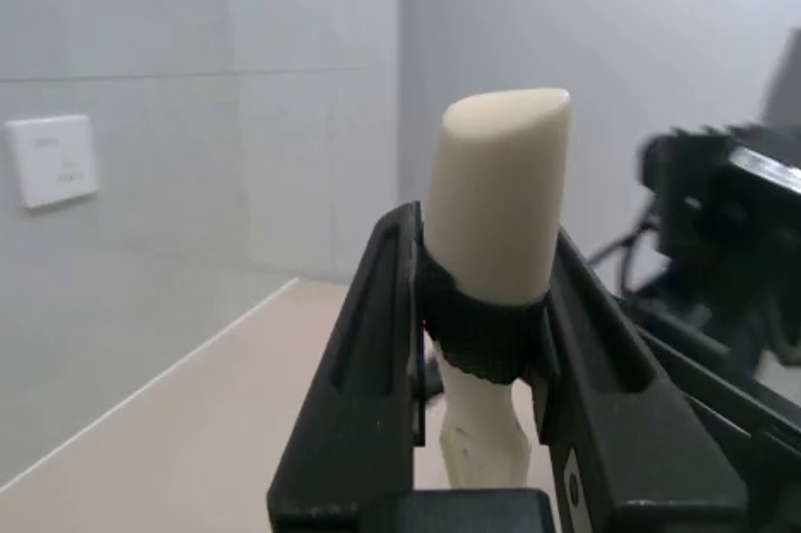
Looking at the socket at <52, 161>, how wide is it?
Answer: About 8.7 cm.
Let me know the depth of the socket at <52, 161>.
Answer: I'd estimate 58.2 cm.
